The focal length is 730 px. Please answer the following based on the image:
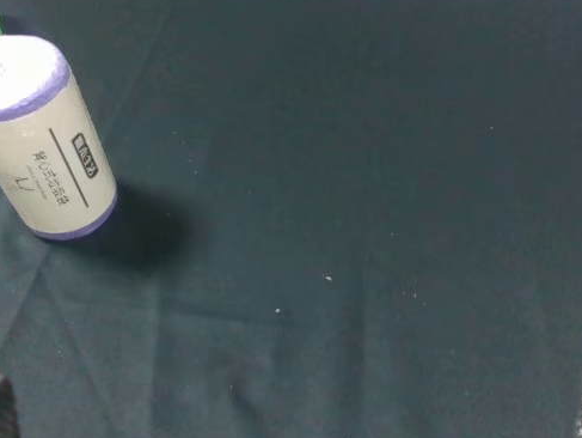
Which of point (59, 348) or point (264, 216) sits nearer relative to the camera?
point (59, 348)

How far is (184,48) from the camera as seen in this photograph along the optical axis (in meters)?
0.605

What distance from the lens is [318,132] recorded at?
21.00 inches

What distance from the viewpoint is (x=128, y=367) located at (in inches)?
16.27

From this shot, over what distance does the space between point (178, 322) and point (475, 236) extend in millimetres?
193

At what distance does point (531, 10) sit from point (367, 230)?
0.278m

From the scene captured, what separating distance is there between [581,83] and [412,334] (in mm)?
262

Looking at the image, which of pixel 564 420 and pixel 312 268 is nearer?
pixel 564 420

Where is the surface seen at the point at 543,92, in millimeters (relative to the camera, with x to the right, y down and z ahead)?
(187, -94, 552)

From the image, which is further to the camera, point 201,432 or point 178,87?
point 178,87

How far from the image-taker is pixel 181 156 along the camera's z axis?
20.56 inches

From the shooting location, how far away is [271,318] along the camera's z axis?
1.412 feet

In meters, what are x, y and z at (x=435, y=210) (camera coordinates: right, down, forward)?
(0.095, -0.006, 0.481)

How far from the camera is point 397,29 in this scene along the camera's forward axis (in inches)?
24.02

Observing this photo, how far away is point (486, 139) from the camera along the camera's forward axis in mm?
522

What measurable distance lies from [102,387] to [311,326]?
123mm

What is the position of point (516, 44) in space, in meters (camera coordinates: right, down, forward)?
(0.180, -0.139, 0.590)

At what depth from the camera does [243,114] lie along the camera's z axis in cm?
54.9

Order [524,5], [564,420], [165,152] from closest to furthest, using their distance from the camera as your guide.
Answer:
[564,420]
[165,152]
[524,5]

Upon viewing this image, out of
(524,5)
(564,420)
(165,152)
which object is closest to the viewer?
(564,420)

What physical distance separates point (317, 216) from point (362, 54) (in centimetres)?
17.6

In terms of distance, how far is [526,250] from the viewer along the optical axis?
0.458m

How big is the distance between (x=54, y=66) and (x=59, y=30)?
25.4 centimetres
